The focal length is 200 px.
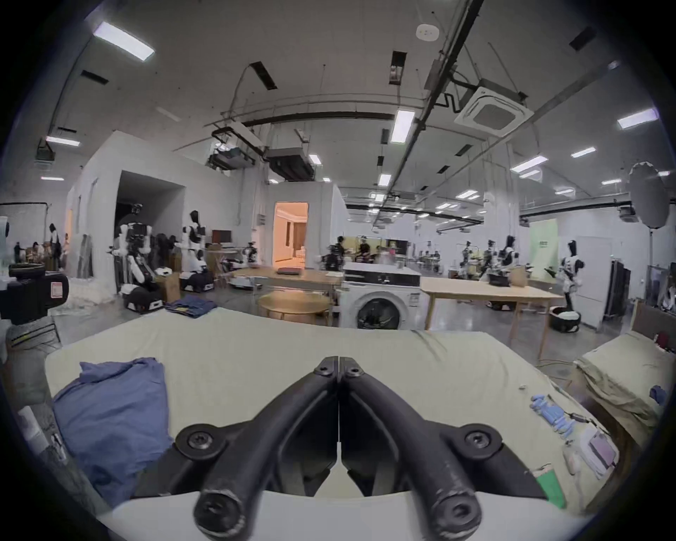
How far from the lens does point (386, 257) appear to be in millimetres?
1862

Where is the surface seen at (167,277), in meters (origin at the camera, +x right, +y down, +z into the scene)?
(-2.595, 0.102, 2.325)

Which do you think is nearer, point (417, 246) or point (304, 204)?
point (304, 204)

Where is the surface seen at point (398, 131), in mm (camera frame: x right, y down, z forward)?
(1203, -2790, 3282)

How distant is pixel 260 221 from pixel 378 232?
4.54 m

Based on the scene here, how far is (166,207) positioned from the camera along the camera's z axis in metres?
3.74

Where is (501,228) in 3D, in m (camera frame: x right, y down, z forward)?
(5.118, -1.314, 4.840)

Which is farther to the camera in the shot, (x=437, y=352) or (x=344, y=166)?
(x=344, y=166)

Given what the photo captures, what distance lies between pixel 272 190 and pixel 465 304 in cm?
663.8

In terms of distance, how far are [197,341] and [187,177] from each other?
199.32 inches

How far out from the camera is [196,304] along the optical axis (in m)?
1.02

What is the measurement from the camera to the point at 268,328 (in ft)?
3.16

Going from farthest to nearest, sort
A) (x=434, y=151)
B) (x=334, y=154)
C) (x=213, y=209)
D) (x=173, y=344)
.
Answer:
(x=334, y=154) → (x=434, y=151) → (x=213, y=209) → (x=173, y=344)

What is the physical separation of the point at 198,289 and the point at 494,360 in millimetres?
4082

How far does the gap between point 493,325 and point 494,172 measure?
5.37 meters

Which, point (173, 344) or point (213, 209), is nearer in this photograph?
point (173, 344)

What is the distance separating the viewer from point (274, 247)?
6.57 metres

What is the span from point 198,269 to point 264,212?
366.6 cm

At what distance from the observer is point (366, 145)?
6.93 metres

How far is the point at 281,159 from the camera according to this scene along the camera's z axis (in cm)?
477.3

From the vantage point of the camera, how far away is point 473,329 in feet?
8.08

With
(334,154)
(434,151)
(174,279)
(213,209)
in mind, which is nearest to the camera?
(174,279)

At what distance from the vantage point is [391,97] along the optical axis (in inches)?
140.62
